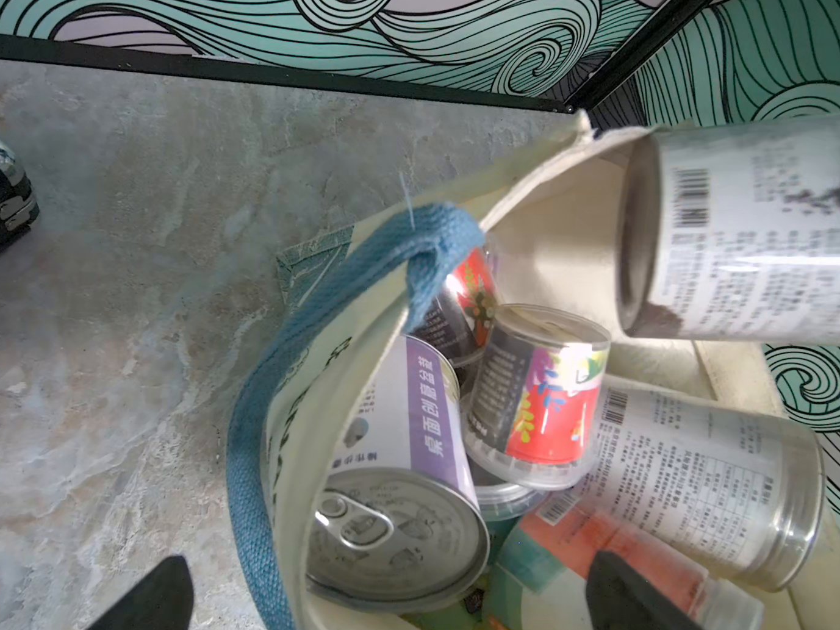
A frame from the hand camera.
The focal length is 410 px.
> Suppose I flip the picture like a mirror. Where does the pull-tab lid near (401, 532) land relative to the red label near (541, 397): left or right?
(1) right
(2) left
(1)
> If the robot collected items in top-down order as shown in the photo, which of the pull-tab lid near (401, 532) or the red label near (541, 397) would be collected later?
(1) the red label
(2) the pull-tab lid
(2)
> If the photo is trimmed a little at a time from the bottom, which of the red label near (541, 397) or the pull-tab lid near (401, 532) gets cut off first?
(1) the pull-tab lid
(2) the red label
(1)
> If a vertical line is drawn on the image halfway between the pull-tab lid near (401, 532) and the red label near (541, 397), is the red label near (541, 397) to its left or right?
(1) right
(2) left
(1)
